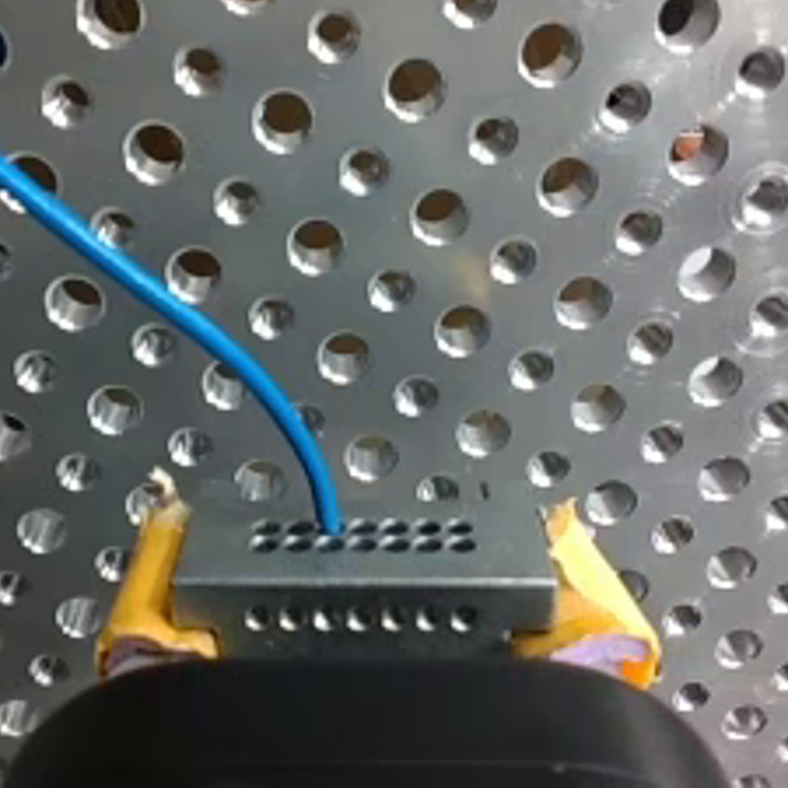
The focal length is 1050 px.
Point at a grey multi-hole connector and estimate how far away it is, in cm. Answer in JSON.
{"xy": [422, 586], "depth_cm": 11.2}
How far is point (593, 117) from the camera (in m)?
0.159
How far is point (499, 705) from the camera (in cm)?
7.8
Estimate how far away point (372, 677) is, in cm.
8.2
